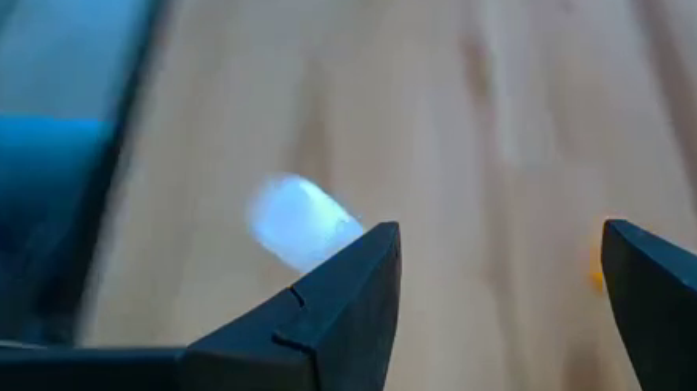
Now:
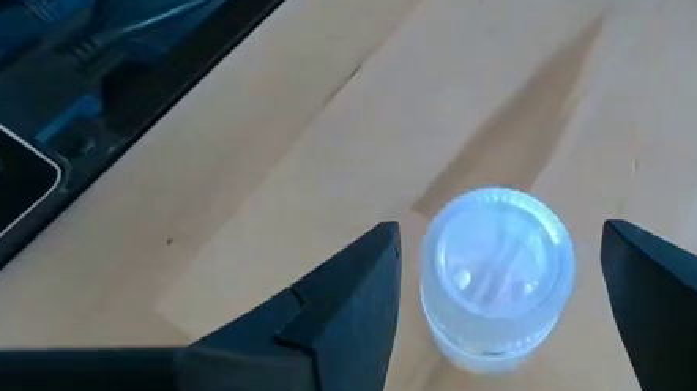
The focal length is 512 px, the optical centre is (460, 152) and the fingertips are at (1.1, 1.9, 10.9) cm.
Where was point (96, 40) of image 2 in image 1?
[18, 259]
